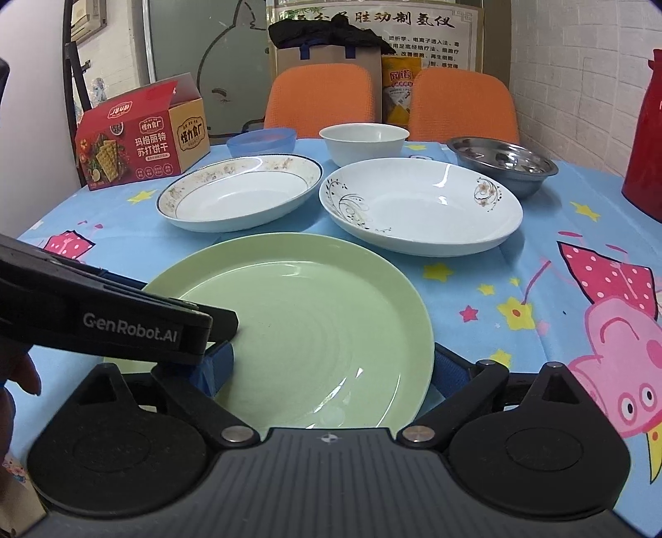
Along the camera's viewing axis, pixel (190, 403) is 65mm out.
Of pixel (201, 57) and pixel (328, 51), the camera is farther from pixel (201, 57).
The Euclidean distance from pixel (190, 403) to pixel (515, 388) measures 93mm.
